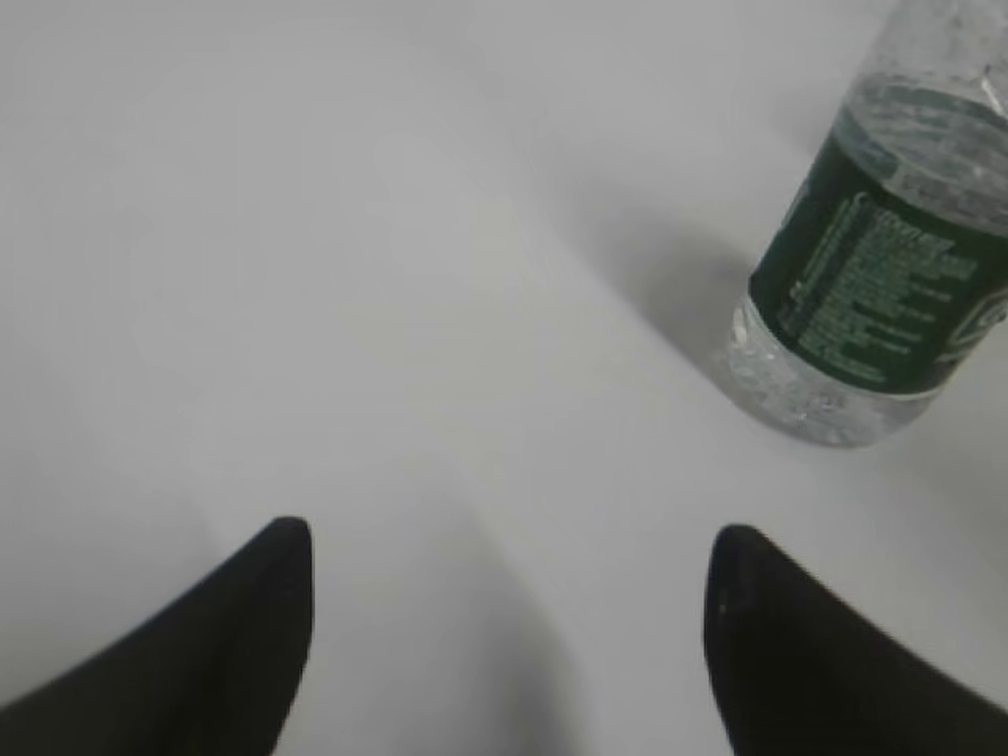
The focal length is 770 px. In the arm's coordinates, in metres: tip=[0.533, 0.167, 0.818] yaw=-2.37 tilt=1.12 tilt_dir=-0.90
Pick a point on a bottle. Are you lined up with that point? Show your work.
Bottle: pixel (874, 276)
Going straight down, the gripper lands at: (489, 637)
Gap right in the picture ≈ 0.069 m
Gap up in the picture ≈ 0.062 m
Picture right, in the arm's axes = (cos(yaw), sin(yaw)) = (cos(-2.37), sin(-2.37)) = (-0.717, -0.697)
Picture up, in the arm's axes = (-sin(yaw), cos(yaw)) = (0.697, -0.717)
Move = gap right × picture right + gap up × picture up = 0.069 × (-0.717, -0.697) + 0.062 × (0.697, -0.717) = (-0.006, -0.093) m
Target = tip + move = (0.533, 0.167) + (-0.006, -0.093) = (0.527, 0.074) m
Length of the move = √((-0.006)² + (-0.093)²) = 0.093 m
Lined up (within 0.02 m)? 0.093 ≥ 0.02, so no
